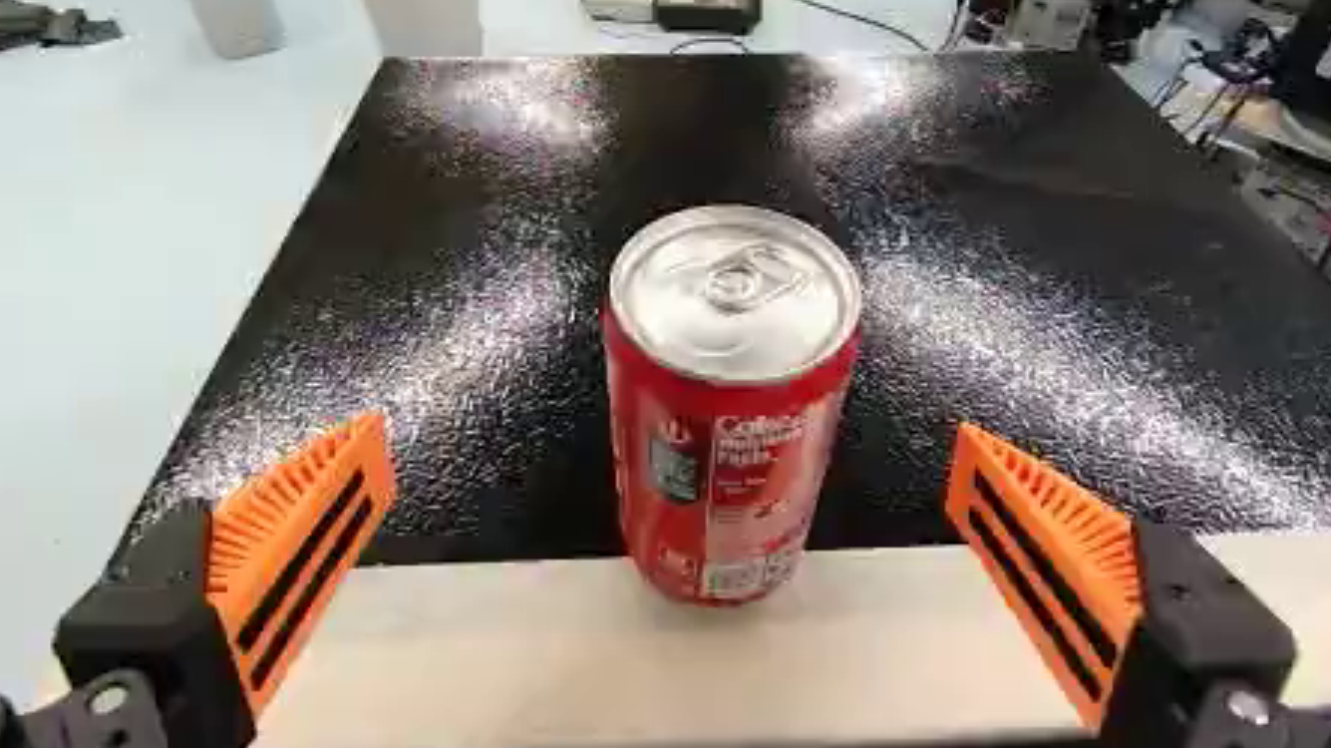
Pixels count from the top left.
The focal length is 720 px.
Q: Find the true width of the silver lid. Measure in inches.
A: 2.2 in.
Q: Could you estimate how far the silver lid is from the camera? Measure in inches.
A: 6.3 in.
